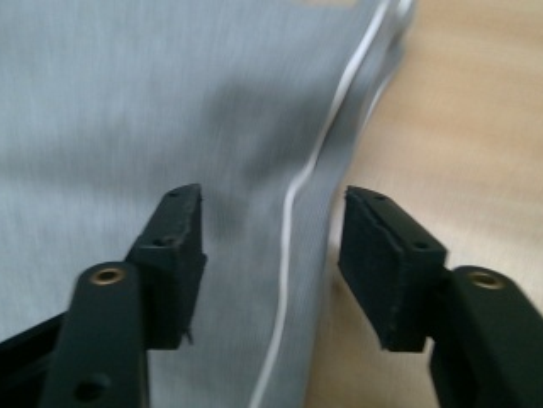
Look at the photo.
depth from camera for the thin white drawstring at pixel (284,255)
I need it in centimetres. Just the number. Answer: 10.0
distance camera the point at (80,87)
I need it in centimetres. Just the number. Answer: 14.8
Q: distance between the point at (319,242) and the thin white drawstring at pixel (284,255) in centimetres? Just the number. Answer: 1.0
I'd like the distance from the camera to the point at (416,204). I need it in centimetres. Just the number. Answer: 12.6
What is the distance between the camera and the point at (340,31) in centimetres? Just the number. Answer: 14.8
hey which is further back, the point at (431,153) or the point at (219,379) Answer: point at (431,153)
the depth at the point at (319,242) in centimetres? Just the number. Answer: 10.1
